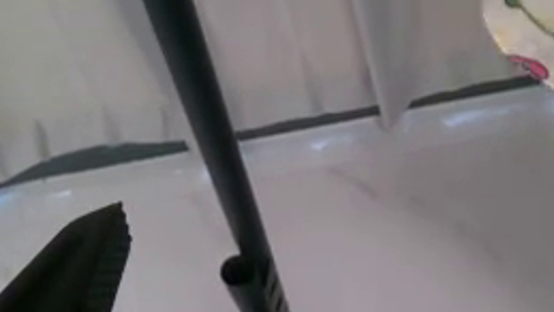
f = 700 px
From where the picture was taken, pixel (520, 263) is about 1.3 meters away.
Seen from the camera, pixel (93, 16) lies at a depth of 1.3 meters.
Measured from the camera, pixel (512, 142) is 1.4 meters away.
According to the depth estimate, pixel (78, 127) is 1.5 meters from the camera.
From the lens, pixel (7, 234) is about 1.5 meters away.
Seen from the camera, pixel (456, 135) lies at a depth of 1.5 meters.
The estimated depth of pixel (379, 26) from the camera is 1.3 meters.
